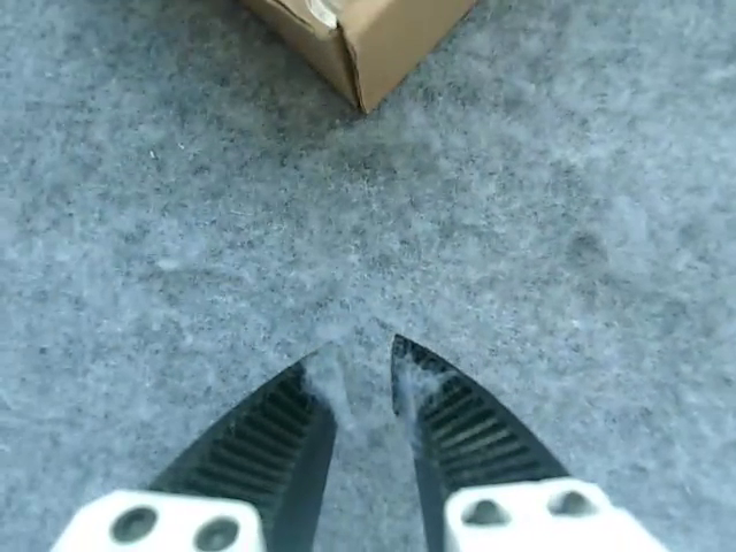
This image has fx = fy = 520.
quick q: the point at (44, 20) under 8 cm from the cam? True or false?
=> False
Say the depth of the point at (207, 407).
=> Approximately 13.9 cm
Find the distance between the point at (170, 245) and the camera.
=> Approximately 14.3 cm
